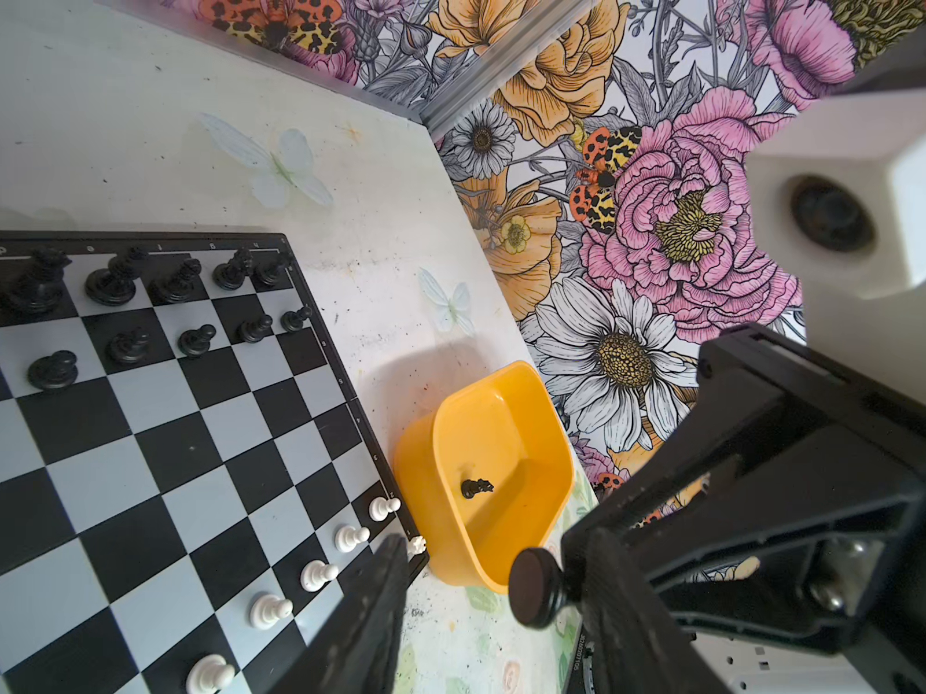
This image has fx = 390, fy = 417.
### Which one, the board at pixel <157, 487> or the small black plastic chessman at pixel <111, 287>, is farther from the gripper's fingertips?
the small black plastic chessman

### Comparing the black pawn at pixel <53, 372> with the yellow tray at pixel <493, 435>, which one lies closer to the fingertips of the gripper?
the black pawn

